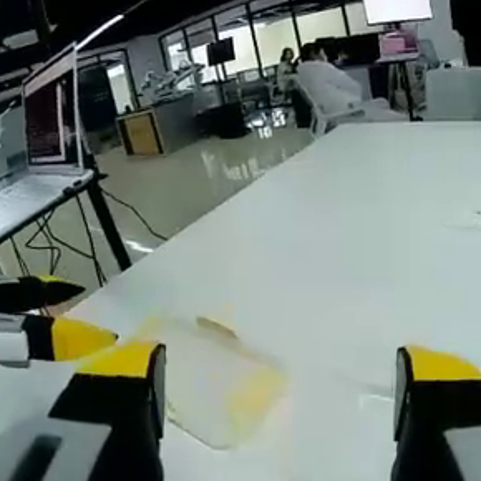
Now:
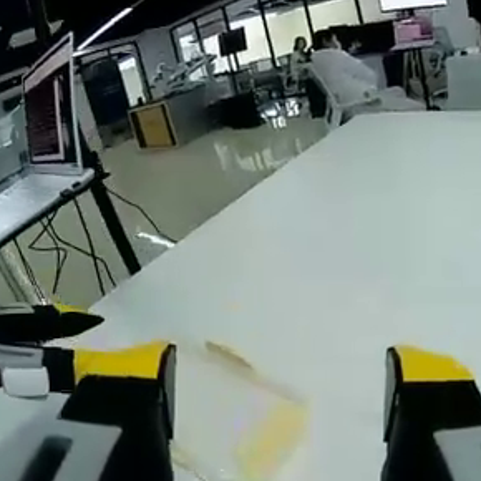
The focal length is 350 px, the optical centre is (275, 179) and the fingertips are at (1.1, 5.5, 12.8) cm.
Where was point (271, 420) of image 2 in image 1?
[256, 384]
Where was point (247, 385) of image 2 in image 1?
[235, 356]
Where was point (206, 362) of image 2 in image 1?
[197, 337]
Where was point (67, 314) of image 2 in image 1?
[51, 283]
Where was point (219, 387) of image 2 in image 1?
[209, 359]
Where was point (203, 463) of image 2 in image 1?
[194, 423]
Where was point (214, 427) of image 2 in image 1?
[204, 391]
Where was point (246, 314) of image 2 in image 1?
[233, 296]
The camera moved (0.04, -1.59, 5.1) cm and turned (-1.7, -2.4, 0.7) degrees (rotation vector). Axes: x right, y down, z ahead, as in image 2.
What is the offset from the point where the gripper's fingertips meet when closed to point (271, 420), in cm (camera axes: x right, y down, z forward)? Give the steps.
Same point in image 1: (256, 384)
Lens distortion: too large to triangulate
Estimated depth ≈ 23.1 cm
Right of the camera ≈ -0.3 cm
Down from the camera ≈ 19.3 cm
From the fingertips = (right, down, depth) - fingertips = (-0.3, 19.3, 23.1) - (1.1, 5.5, 12.8) = (-1.4, 13.8, 10.3) cm
If I closed now, would that point be between the fingertips? no
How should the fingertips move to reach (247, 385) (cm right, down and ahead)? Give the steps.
Same point in image 1: (235, 356)
Lens distortion: too large to triangulate
Estimated depth ≈ 27.2 cm
Right of the camera ≈ -2.5 cm
Down from the camera ≈ 18.3 cm
From the fingertips = (right, down, depth) - fingertips = (-2.5, 18.3, 27.2) - (1.1, 5.5, 12.8) = (-3.6, 12.8, 14.4) cm
If I closed now, would that point be between the fingertips? no
